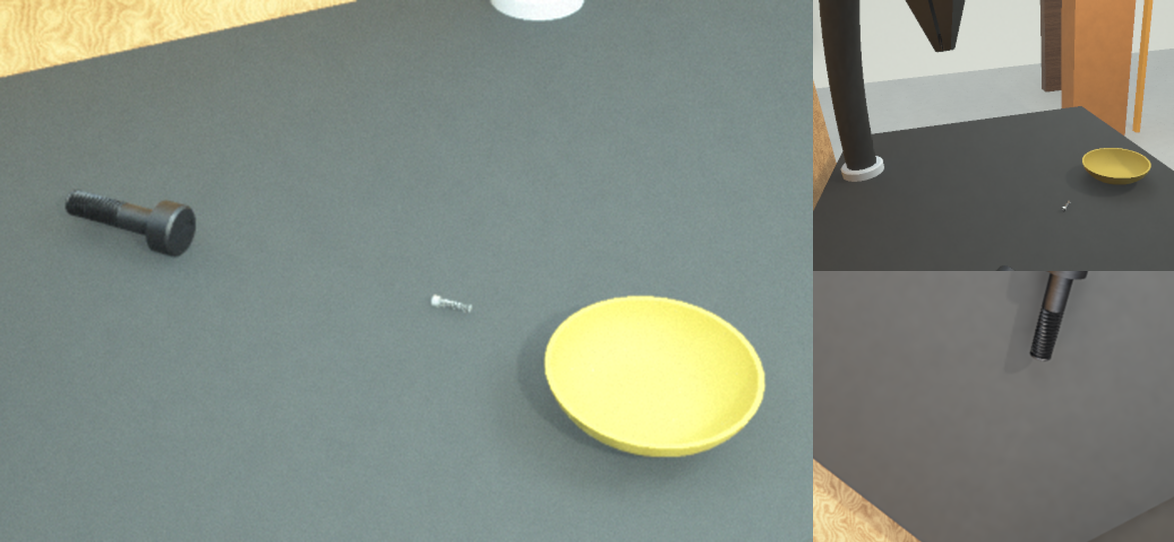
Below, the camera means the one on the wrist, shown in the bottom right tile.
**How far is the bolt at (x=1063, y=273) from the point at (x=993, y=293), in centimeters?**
Approx. 7.0cm.

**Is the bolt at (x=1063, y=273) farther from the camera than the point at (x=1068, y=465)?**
No.

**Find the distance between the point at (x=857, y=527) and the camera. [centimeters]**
Approx. 58.1cm.

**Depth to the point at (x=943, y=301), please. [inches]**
Approx. 15.9in.

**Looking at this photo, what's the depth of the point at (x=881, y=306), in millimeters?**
Approx. 405mm.

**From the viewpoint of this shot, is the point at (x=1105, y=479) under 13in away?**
No.

